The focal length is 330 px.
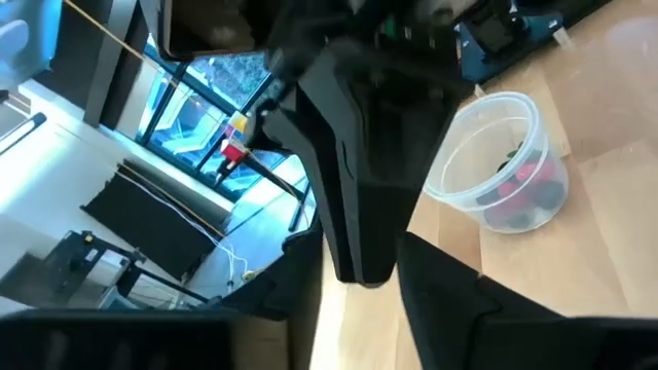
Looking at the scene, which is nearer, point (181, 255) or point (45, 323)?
point (45, 323)

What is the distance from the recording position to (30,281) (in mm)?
2477

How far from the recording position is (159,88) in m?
3.824

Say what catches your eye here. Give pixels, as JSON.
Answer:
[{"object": "translucent tub", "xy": [503, 165]}]

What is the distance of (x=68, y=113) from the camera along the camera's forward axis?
13.897 ft

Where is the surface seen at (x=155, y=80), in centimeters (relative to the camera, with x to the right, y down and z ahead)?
(-200.0, -122.3, 374.9)

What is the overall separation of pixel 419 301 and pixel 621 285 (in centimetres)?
21.1

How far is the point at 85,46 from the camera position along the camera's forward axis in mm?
3561

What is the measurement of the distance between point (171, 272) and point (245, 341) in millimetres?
4818

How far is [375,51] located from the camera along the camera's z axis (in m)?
0.105

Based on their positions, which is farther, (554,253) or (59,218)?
(59,218)

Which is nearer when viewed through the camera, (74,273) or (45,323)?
(45,323)

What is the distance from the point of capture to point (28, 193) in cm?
397.4

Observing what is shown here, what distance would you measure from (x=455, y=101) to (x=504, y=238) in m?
0.221

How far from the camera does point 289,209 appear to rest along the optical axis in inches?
132.96

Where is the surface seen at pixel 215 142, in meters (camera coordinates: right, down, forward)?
(-1.486, -0.587, 4.238)

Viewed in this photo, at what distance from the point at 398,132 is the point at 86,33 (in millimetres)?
4511

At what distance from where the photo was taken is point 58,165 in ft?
13.583
